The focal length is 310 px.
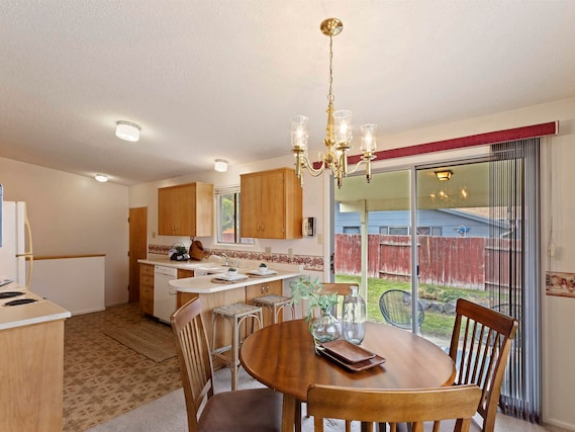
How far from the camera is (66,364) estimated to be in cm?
334

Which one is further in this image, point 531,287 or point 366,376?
point 531,287

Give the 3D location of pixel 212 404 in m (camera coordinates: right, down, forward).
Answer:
(-0.39, 0.98, 1.63)

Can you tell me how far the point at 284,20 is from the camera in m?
1.64

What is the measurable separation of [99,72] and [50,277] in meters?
4.18

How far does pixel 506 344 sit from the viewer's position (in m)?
1.34

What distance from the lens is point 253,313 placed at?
113 inches

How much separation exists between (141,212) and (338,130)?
5679mm

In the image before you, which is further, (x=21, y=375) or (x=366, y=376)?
(x=21, y=375)

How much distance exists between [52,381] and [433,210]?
3179 mm

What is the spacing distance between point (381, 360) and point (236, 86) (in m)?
2.09

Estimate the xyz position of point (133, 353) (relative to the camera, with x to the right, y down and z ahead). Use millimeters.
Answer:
(-1743, 1569, 3605)

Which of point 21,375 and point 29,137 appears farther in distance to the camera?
point 29,137

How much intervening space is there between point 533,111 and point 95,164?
227 inches

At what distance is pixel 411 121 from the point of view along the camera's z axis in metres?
2.70

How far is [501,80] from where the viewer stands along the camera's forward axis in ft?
6.49

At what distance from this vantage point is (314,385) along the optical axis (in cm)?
82

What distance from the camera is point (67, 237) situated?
5926 mm

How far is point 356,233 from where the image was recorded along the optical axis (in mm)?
3434

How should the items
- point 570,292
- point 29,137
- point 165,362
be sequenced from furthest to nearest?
1. point 29,137
2. point 165,362
3. point 570,292

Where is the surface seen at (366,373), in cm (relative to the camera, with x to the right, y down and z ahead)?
(34, 68, 132)

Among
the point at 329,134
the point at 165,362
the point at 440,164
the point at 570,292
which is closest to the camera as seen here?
the point at 329,134

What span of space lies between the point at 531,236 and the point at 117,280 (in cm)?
674
